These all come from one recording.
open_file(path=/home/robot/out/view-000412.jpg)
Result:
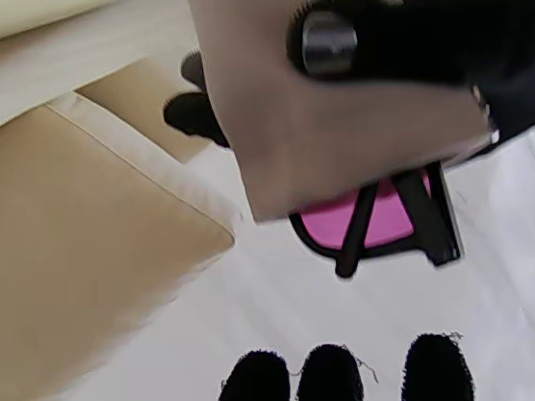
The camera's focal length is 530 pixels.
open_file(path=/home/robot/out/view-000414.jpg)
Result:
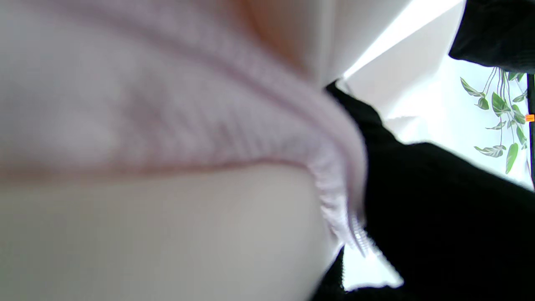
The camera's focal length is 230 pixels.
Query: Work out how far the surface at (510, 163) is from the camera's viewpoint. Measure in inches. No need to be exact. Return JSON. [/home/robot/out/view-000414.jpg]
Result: {"value_in": 27}
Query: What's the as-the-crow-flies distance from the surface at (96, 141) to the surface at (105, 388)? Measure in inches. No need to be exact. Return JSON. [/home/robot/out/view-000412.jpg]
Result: {"value_in": 9}
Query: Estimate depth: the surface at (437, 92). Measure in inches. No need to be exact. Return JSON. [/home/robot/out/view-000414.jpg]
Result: {"value_in": 25}
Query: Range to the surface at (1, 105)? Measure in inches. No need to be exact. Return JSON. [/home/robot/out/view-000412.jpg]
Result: {"value_in": 19}
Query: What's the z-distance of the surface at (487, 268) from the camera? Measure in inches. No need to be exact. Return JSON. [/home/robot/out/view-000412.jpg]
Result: {"value_in": 29}
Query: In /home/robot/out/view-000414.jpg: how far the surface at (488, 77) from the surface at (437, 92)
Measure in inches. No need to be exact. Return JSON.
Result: {"value_in": 9}
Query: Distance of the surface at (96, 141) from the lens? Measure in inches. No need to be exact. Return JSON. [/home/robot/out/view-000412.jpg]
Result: {"value_in": 20}
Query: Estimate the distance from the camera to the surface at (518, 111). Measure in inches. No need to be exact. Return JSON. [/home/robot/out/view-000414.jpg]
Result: {"value_in": 29}
